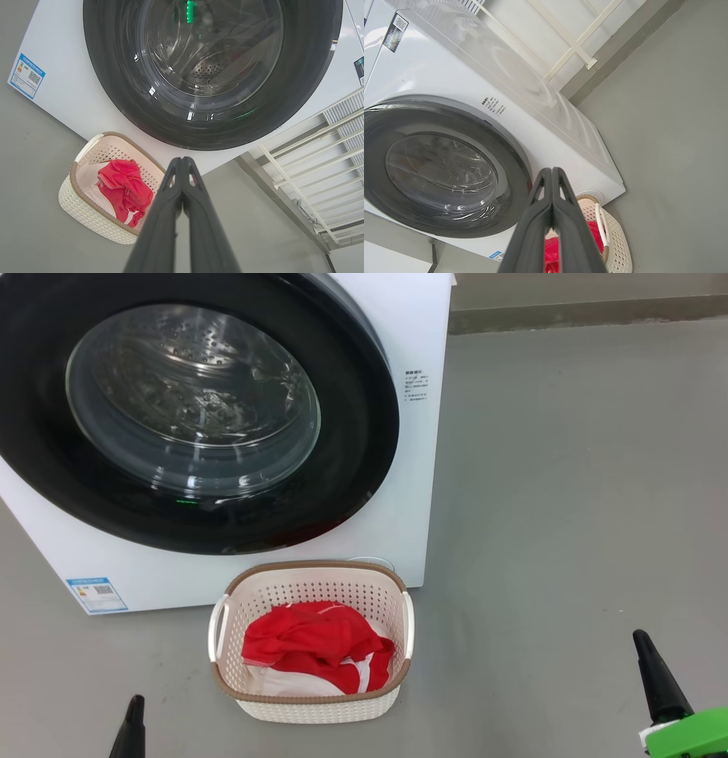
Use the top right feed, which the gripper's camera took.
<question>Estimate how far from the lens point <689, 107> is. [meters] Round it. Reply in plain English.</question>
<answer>It's 0.61 m away.</answer>
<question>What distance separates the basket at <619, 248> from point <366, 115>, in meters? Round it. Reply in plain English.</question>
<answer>The distance is about 0.61 m.</answer>
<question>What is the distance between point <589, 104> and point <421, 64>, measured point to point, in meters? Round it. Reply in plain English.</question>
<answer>Looks like 0.87 m.</answer>
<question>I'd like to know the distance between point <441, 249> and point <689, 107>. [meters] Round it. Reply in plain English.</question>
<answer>About 2.10 m.</answer>
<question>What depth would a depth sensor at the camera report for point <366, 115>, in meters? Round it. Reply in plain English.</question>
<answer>The depth is 0.40 m.</answer>
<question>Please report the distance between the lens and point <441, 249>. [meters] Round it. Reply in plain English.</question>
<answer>Maybe 1.75 m.</answer>
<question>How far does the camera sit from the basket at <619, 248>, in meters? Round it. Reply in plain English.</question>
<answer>The basket at <619, 248> sits about 0.45 m away.</answer>
